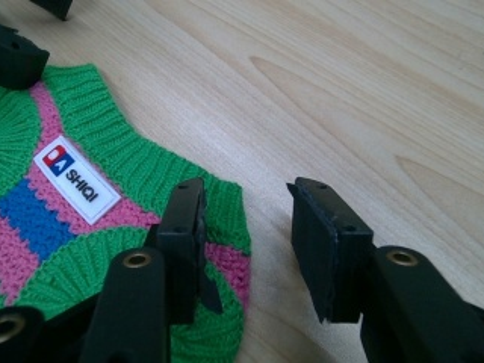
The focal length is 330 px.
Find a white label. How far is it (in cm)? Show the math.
Pixel: (82, 186)
Edges: (60, 193), (91, 164)
Apparent size = sqrt((91 - 60)^2 + (193 - 164)^2) = 42 px
Physical size: about 1.5 cm
Distance from the camera = focal length * physical size / apparent size = 330 * 1.5 / 42 = 11.8 cm
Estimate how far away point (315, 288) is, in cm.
7.8
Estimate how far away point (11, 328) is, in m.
0.052
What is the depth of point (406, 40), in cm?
15.0
